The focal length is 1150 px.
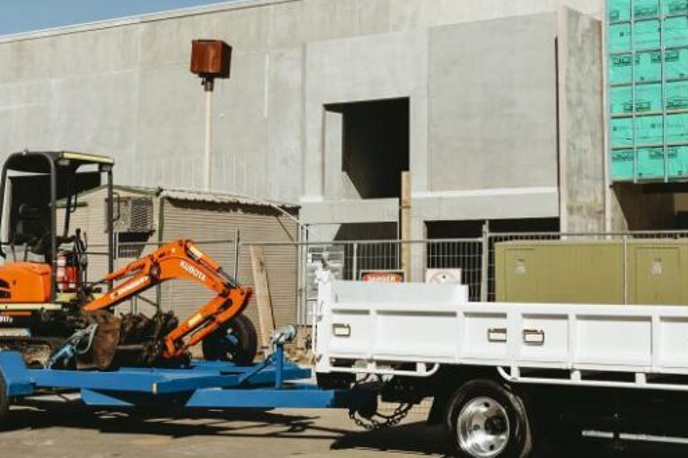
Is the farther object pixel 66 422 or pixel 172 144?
pixel 172 144

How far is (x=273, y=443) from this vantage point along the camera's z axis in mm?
12878

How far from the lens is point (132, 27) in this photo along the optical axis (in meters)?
40.5

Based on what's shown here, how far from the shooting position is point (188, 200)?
2835 centimetres

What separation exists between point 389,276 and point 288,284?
35.9ft

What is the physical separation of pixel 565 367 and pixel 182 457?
13.8 ft

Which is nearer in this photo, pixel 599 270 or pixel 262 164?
pixel 599 270

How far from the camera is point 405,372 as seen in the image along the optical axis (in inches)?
432

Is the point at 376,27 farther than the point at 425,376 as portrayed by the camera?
Yes

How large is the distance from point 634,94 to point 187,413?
52.8 feet

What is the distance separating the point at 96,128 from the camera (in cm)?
4088

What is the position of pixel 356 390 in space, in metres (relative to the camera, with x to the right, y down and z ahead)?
(0.15, 1.59, 11.72)

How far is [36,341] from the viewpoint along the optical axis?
14330 millimetres

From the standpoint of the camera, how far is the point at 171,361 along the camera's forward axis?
14276mm

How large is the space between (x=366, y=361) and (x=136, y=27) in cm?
3114

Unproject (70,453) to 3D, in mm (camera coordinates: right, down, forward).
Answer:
(-2756, 2271, 12612)

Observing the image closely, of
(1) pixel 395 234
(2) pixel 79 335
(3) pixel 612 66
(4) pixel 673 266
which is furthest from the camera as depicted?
(1) pixel 395 234

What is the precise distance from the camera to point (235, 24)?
1507 inches

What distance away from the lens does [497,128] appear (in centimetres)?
2922

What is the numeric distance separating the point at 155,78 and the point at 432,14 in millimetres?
10018

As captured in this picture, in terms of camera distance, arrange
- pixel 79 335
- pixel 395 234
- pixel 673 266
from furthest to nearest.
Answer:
pixel 395 234 → pixel 79 335 → pixel 673 266

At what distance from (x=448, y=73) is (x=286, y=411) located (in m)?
16.4

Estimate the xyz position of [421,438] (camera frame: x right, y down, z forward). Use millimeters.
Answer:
(870, 2302, 12983)
